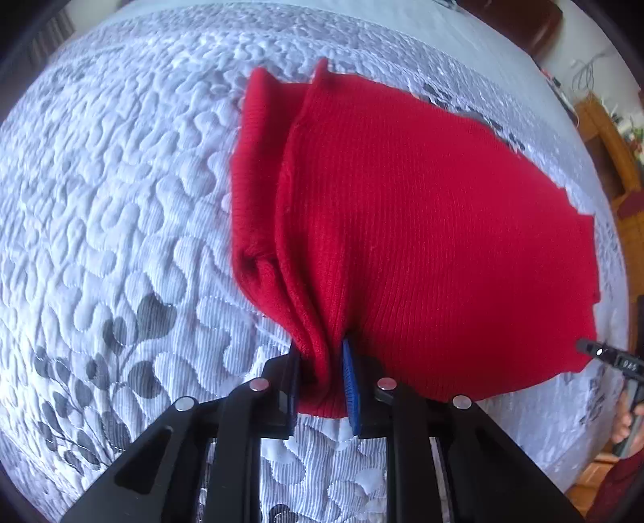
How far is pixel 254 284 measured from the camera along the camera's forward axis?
118 mm

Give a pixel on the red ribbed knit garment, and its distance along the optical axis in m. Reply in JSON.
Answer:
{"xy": [423, 225], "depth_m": 0.147}

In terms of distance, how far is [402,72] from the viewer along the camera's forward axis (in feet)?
0.727

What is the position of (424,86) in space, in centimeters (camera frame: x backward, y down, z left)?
(-22.5, -23.7, -13.0)

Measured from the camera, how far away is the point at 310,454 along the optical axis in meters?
0.112

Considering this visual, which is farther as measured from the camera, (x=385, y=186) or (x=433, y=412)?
(x=385, y=186)

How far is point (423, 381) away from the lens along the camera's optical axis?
0.128 meters

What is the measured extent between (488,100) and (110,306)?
522 millimetres

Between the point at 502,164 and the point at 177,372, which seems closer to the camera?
the point at 177,372

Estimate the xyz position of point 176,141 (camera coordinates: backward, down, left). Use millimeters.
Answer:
(-137, -95, 104)

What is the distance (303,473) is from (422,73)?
1.415 ft

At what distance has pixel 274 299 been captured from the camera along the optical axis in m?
0.114

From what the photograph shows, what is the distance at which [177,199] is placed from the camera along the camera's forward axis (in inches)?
5.05

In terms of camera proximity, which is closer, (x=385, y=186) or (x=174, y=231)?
(x=174, y=231)

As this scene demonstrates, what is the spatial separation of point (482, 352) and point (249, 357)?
15.4 cm

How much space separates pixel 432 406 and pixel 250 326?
0.310 feet

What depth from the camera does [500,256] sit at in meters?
0.158

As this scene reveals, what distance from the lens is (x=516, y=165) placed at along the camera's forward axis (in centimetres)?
20.1

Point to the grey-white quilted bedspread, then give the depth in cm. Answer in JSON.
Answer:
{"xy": [121, 201], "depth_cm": 11.8}
